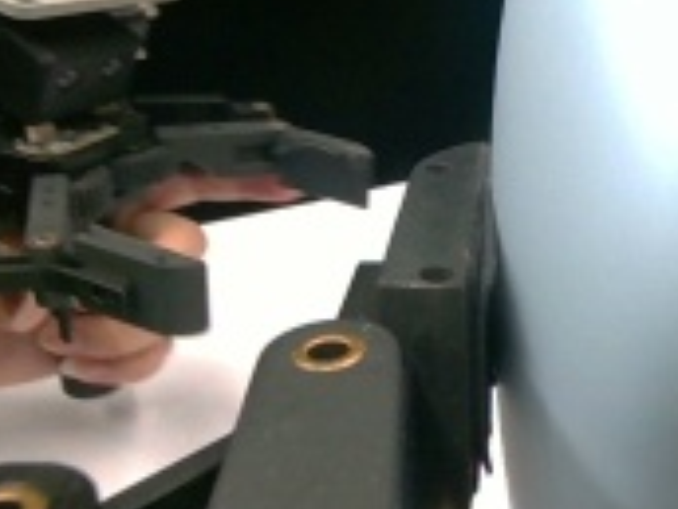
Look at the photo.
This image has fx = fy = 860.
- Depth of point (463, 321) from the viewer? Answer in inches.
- 3.2 inches
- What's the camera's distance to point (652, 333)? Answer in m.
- 0.068 meters
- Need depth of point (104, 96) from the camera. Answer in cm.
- 31.0 centimeters
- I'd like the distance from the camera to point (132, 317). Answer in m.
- 0.255 meters
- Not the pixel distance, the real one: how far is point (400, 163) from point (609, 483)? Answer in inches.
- 50.0 inches
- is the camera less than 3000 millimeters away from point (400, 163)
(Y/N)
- Y
